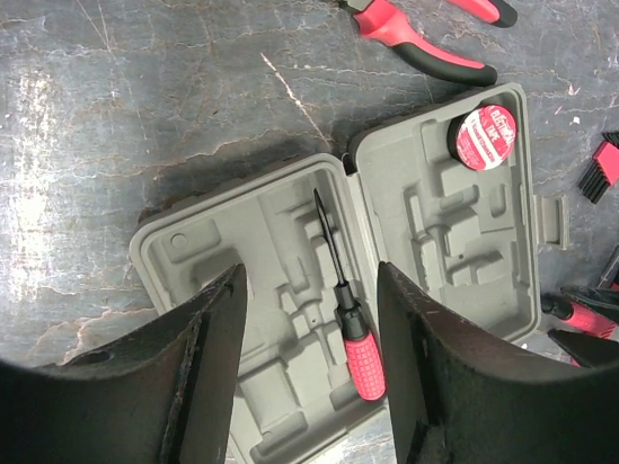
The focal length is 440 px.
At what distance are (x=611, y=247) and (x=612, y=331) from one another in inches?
3.22

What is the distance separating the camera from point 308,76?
0.25 metres

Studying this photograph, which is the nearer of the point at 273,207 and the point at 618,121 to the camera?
the point at 273,207

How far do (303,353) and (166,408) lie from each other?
0.23m

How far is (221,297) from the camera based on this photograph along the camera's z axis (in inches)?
4.48

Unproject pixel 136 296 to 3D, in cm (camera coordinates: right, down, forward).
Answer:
(-9.8, 3.7, 25.3)

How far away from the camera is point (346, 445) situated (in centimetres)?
35.5

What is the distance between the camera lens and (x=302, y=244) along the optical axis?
27.5 cm

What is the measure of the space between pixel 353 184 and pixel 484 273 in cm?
13.3

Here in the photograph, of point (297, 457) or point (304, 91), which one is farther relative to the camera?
point (297, 457)

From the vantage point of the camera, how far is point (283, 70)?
242mm

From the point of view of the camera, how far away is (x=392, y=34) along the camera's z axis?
23.9 cm

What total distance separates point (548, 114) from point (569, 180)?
66 mm

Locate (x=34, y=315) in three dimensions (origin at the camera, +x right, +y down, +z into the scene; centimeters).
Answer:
(-14.6, 4.5, 23.6)

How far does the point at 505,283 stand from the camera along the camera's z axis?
345 millimetres

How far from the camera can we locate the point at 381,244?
0.28 m

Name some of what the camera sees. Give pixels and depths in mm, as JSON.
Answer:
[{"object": "case", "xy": [445, 220], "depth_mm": 305}]

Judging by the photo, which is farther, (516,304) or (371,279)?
(516,304)
